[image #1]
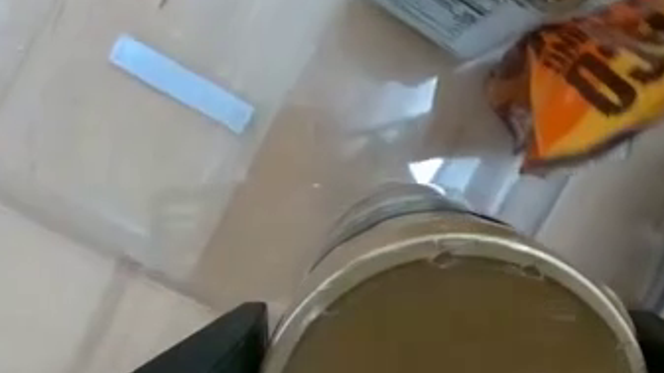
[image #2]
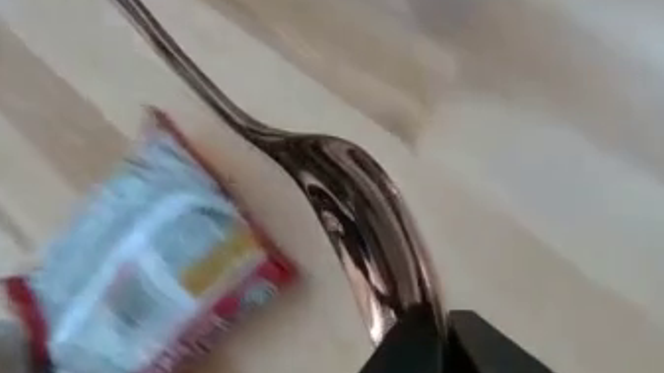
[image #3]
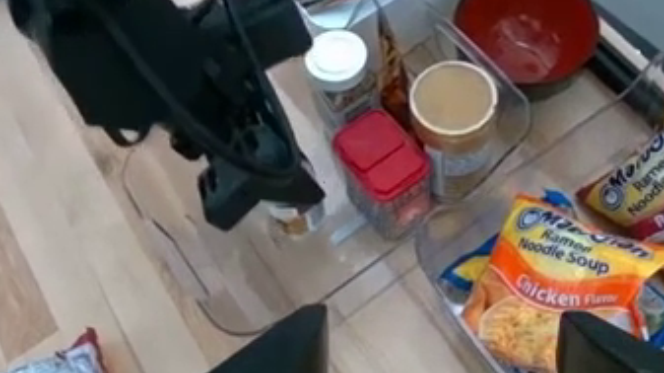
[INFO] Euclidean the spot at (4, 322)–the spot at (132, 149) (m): 0.178
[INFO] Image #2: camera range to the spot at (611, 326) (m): 0.239
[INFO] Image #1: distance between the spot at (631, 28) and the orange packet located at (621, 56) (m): 0.008
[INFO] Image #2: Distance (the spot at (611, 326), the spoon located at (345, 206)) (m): 0.164
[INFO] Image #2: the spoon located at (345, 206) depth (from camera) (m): 0.125
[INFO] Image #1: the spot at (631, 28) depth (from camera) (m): 0.132
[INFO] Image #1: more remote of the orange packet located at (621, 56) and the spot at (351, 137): spot at (351, 137)
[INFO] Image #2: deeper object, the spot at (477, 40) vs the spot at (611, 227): spot at (477, 40)
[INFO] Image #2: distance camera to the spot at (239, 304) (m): 0.298
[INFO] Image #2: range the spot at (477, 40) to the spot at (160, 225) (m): 0.166
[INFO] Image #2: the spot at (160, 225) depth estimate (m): 0.301
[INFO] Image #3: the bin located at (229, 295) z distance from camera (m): 0.516
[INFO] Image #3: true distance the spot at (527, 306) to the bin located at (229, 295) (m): 0.239
